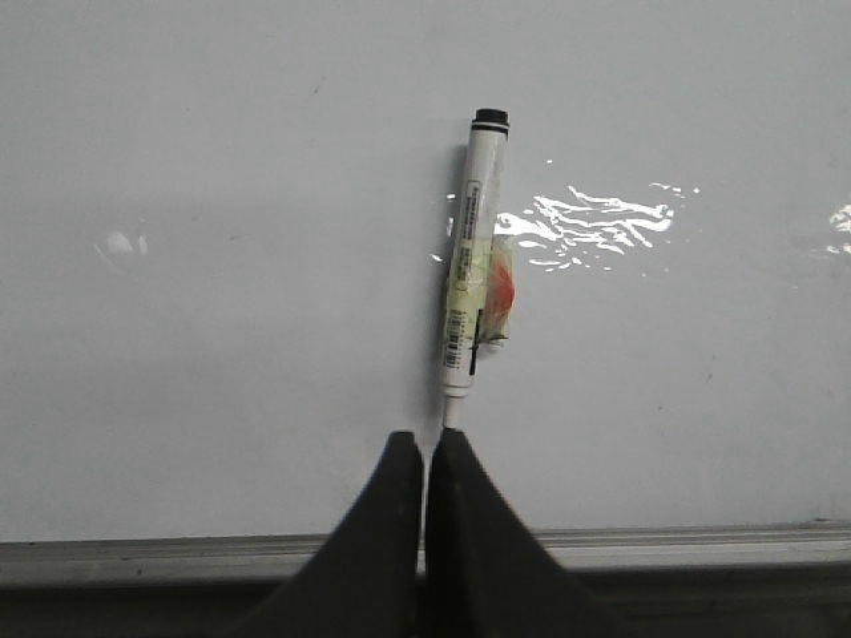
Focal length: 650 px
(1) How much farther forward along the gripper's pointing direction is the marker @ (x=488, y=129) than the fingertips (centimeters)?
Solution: 15.5 centimeters
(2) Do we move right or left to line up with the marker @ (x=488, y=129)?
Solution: right
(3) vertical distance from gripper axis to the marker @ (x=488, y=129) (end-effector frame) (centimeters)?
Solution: up by 4.3 centimeters
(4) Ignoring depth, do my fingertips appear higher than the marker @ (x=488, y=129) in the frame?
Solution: no
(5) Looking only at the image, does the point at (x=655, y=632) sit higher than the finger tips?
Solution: no
